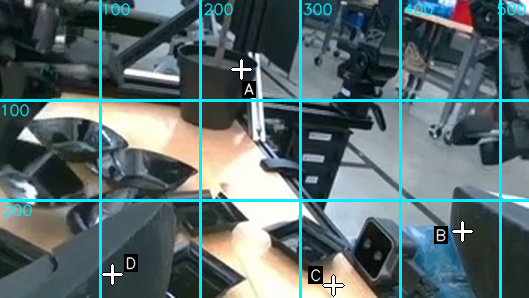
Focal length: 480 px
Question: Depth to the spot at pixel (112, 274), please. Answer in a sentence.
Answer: In camera coordinates, the spot at pixel (112, 274) has a depth of 7.5 centimeters.

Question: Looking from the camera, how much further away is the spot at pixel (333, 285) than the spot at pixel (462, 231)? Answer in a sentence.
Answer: Along the optical axis, the spot at pixel (333, 285) is offset behind the spot at pixel (462, 231) by 32.4 centimeters.

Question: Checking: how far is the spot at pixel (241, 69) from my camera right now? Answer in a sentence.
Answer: Measured from the camera, the spot at pixel (241, 69) is 70.9 centimeters away.

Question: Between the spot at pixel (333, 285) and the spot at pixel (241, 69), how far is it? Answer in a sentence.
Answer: Going straight from the spot at pixel (241, 69) to the spot at pixel (333, 285) covers 38.0 centimeters.

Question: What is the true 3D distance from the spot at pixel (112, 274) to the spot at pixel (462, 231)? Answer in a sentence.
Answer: The segment joining the spot at pixel (112, 274) and the spot at pixel (462, 231) has a length of 7.1 centimeters.

